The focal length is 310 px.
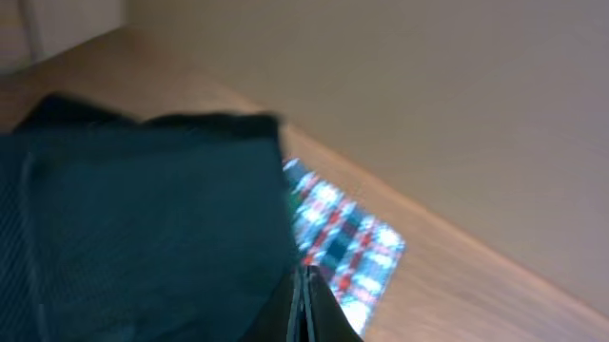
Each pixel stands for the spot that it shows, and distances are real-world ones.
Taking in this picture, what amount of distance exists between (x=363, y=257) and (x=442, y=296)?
0.446 feet

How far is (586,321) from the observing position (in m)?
0.424

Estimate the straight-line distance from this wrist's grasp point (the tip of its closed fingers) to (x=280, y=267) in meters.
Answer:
0.157

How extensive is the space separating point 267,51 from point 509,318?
1.393ft

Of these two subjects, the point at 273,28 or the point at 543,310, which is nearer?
the point at 273,28

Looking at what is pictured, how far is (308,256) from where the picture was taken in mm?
274

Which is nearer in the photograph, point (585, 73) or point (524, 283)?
point (585, 73)

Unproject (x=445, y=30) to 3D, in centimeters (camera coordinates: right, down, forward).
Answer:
(12.6, -12.6, 27.4)

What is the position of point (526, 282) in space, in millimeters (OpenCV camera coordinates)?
(306, 153, 422)

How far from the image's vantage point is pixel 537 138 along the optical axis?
1.019 ft

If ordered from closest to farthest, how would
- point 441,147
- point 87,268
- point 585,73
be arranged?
point 87,268 < point 585,73 < point 441,147

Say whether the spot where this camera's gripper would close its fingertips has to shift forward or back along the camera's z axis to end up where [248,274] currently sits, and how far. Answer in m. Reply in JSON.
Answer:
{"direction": "forward", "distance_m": 0.138}

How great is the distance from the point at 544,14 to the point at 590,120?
114 millimetres

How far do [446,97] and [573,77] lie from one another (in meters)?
0.101

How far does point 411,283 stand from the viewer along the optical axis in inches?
13.33

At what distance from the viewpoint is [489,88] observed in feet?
0.964

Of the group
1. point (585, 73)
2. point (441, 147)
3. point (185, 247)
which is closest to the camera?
point (185, 247)

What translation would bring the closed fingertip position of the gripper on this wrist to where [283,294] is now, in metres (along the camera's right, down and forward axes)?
(-0.004, -0.005, -0.022)

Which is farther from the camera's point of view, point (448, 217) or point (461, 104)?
point (448, 217)

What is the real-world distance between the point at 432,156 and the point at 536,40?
0.148 metres

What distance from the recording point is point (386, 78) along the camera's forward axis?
0.320m

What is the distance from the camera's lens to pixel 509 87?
0.287m

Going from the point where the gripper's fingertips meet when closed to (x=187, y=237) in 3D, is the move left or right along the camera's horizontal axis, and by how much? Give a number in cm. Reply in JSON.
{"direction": "left", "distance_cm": 8.6}

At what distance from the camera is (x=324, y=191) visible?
0.313 metres

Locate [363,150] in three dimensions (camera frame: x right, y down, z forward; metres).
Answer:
(0.074, -0.027, 0.391)

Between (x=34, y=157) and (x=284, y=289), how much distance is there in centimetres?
21.3

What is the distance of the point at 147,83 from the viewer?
350 millimetres
